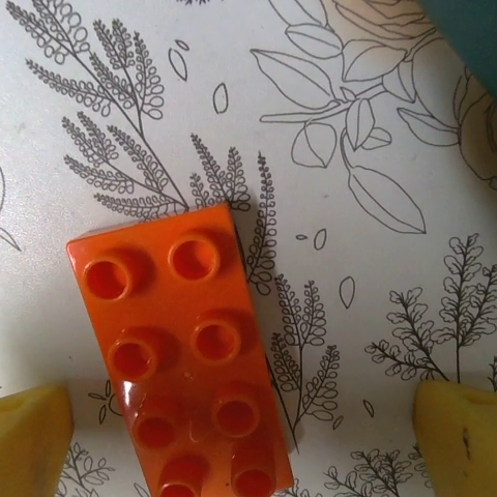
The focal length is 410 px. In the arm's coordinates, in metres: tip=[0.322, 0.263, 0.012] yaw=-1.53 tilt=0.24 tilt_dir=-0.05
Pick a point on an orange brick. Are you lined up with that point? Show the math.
Orange brick: at (177, 352)
Where the gripper would land: (242, 402)
Gap right in the image ≈ -0.012 m
Gap up in the image ≈ 0.018 m
Image right, in the arm's axes = (cos(yaw), sin(yaw)) = (cos(-1.53), sin(-1.53)) = (0.041, -0.999)
Image up, in the arm's axes = (-sin(yaw), cos(yaw)) = (0.999, 0.041)
Move = gap right * image right + gap up * image up = -0.012 * (0.041, -0.999) + 0.018 * (0.999, 0.041) = (0.017, 0.013) m
Goal = tip + move = (0.322, 0.263) + (0.017, 0.013) = (0.339, 0.276) m
Distance to move = sqrt(0.017^2 + 0.013^2) = 0.021 m
Lined up (within 0.02 m)? 0.021 >= 0.02, so no
